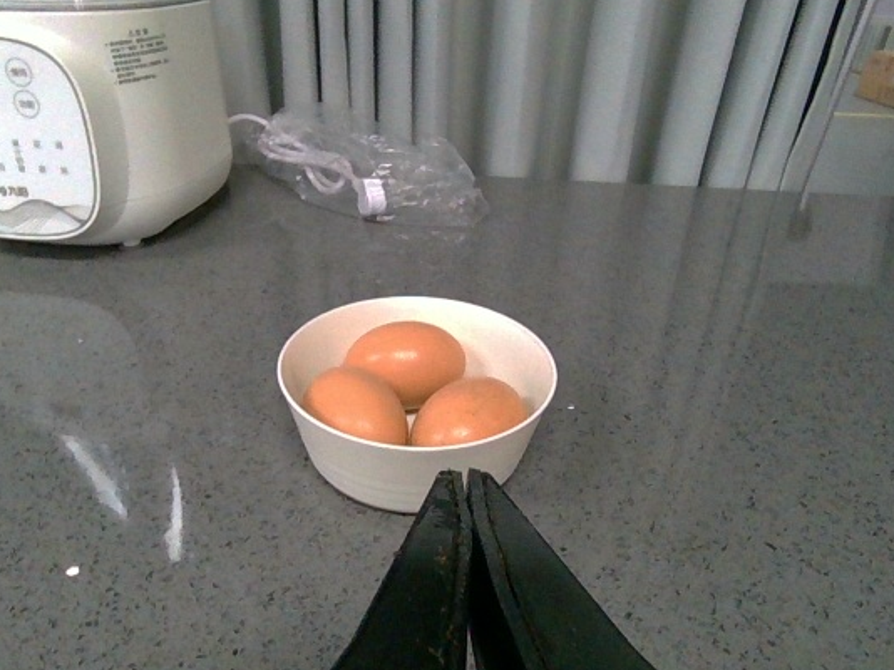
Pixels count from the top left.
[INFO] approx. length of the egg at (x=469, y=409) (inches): 1.8
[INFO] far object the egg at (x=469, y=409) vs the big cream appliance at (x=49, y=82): big cream appliance
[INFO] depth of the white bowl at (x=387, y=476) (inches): 9.7
